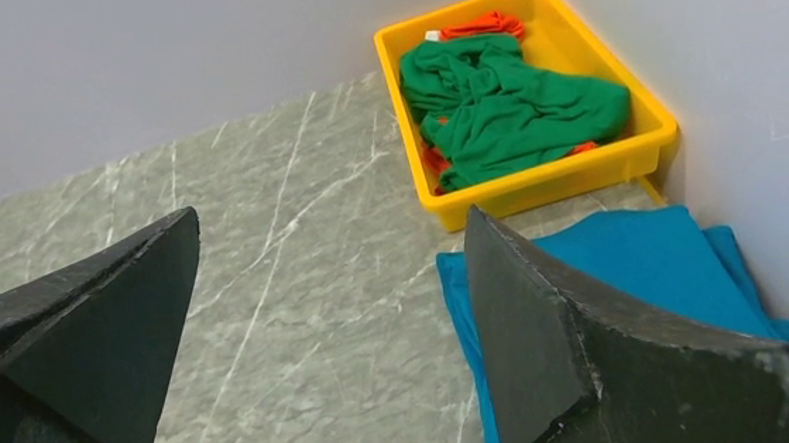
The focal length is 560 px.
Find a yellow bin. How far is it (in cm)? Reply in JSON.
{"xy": [561, 44], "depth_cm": 72.6}
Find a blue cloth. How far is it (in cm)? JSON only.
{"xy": [655, 256], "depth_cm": 46.0}
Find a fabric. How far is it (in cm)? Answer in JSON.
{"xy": [498, 114], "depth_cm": 60.5}
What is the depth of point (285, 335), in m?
0.554
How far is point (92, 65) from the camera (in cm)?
81.3
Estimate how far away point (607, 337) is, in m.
0.069
